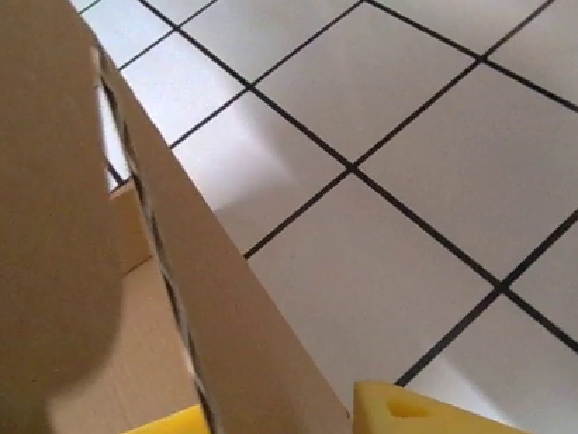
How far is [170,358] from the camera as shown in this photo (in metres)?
0.27

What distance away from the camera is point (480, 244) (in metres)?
0.25

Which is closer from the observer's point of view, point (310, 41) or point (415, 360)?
point (415, 360)

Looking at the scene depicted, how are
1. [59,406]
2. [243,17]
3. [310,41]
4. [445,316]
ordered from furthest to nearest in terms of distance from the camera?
[243,17], [310,41], [59,406], [445,316]

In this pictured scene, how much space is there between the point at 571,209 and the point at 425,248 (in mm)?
68

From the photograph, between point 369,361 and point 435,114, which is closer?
point 369,361

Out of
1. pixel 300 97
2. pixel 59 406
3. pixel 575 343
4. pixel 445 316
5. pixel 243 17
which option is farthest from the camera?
pixel 243 17

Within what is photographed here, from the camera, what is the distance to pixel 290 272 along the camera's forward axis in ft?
0.90

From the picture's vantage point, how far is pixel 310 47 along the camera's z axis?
359mm

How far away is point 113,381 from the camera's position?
0.884ft

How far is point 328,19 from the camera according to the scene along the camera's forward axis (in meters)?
0.37

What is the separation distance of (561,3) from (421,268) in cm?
18.8

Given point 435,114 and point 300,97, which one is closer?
point 435,114

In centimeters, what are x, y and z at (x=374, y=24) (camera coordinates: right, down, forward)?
(5.5, -12.3, 35.3)

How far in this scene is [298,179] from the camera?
304 mm

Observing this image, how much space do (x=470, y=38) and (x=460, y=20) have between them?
0.058 ft

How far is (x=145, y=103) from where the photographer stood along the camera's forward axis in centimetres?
37.5

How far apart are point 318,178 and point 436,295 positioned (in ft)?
0.30

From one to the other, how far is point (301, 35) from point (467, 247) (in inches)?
7.49

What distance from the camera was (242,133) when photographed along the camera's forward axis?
0.33 m

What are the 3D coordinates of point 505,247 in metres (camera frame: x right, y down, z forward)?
(0.098, 0.014, 0.249)

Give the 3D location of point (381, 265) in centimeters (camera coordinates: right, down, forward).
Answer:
(4.4, 2.3, 26.2)

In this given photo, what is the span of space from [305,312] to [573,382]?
114 mm
